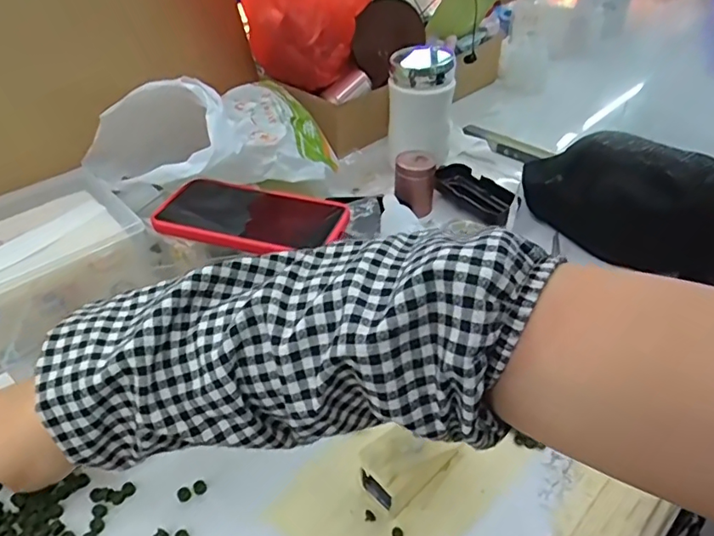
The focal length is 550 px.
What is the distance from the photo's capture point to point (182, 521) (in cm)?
36.6

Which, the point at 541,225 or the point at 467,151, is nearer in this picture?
the point at 541,225

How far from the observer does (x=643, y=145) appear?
0.58 metres

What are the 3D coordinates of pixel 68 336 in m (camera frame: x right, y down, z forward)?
(-0.159, 0.038, 0.301)

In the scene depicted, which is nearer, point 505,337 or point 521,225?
point 505,337

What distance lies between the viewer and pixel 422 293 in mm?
234

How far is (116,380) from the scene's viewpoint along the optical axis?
0.919ft

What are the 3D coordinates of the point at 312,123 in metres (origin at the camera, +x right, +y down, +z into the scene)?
(-0.050, -0.161, 0.609)

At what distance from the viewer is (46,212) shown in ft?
1.66

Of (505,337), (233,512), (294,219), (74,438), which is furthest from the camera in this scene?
(294,219)

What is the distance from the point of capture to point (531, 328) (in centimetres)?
23.2

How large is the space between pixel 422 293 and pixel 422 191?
15.66 inches

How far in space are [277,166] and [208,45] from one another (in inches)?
8.32

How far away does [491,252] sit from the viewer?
234 mm

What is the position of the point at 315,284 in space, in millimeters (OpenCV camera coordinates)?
(-21, 8, 278)

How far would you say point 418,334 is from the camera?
24.1cm

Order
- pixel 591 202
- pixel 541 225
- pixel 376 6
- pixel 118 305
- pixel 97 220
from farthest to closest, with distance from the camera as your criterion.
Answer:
pixel 376 6
pixel 541 225
pixel 591 202
pixel 97 220
pixel 118 305

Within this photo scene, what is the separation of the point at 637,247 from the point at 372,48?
45.0cm

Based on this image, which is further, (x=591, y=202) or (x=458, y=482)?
(x=591, y=202)

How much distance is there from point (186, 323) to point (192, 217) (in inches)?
10.33

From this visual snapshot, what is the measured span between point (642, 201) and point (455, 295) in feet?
1.27

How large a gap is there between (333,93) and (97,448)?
0.54 meters

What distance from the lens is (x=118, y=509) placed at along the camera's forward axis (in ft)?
1.22
